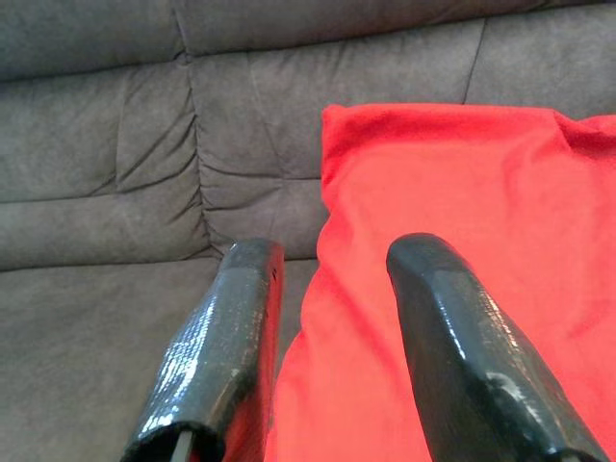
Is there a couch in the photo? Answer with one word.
Yes
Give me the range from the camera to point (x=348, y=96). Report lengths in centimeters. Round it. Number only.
52
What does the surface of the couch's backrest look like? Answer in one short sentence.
It is a soft, matte grey material with seams and creases.
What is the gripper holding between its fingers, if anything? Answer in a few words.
Nothing, it looks empty.
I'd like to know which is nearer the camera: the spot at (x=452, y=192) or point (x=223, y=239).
spot at (x=452, y=192)
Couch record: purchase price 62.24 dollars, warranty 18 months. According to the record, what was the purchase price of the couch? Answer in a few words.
62.24 dollars
